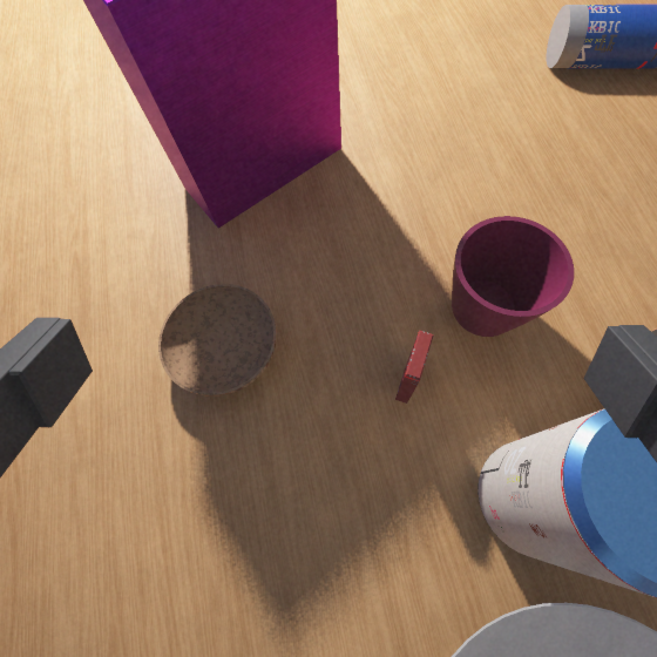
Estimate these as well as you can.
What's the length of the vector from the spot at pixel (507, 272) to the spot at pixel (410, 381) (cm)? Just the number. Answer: 12.3
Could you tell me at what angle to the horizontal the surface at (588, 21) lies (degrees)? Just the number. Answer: 28
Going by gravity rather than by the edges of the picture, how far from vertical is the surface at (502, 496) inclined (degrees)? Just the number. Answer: 0
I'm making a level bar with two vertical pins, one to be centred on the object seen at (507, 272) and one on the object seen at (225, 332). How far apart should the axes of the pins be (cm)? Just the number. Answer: 19.0
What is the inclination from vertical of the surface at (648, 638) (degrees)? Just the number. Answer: 36
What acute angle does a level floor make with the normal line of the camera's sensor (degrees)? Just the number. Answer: 68
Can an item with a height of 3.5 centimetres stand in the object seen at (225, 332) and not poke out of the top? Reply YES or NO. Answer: NO
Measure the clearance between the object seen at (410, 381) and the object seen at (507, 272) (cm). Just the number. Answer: 3.3
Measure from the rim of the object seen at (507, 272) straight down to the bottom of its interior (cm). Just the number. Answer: 5.8
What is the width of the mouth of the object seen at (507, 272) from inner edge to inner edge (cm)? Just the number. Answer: 6.2
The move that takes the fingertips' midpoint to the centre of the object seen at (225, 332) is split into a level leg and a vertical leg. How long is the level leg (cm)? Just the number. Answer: 11.4
